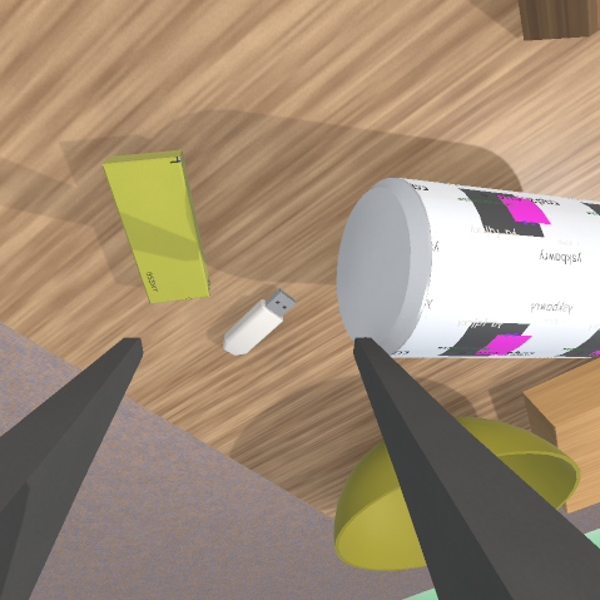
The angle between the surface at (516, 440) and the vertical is 15 deg.
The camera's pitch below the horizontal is 53 deg.
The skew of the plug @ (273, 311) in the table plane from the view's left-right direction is 43 deg.
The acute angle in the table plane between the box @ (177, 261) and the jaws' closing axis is 85 deg.
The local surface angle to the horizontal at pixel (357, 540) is 65 deg.
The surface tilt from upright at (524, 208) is 18 deg.
